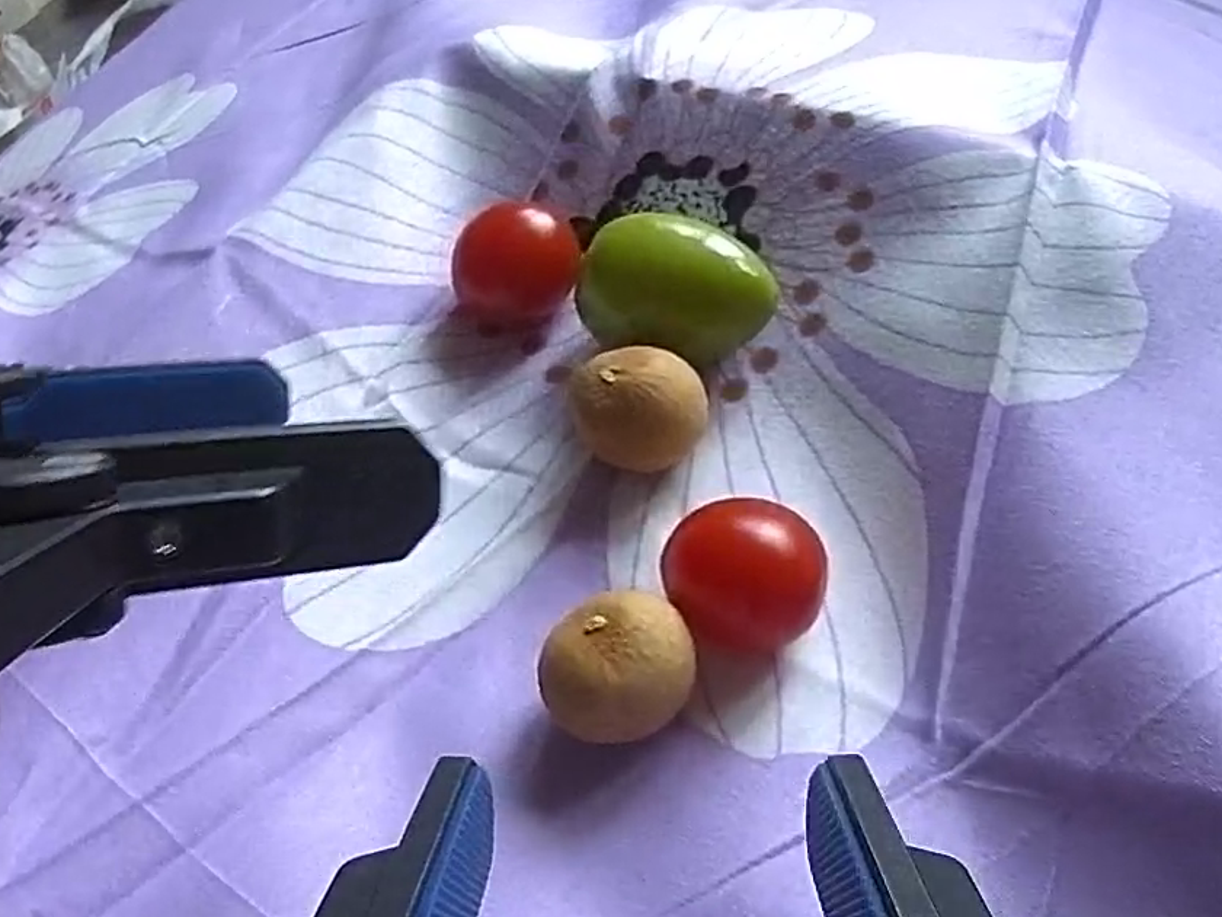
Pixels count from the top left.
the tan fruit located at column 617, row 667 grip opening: 1 inch
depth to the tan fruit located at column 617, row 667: 6 inches
